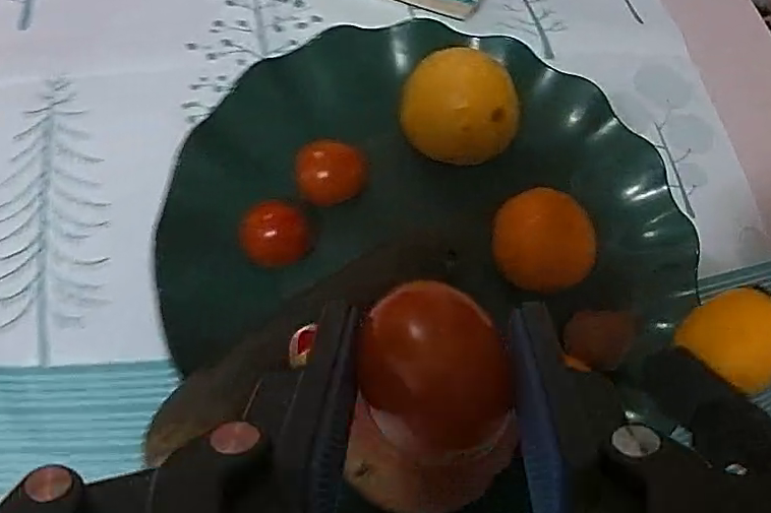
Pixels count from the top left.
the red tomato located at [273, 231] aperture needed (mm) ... 29
